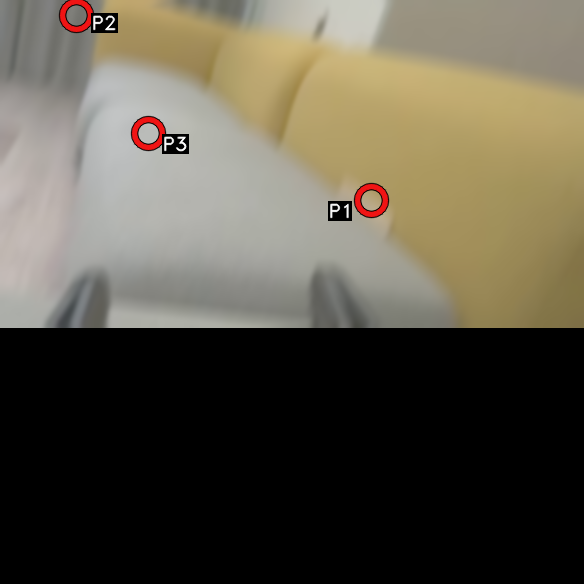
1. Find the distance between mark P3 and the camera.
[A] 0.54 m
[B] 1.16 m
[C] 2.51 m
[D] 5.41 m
B
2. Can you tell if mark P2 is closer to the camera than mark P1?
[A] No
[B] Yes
A
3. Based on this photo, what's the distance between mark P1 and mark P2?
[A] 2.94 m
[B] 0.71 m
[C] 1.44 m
A
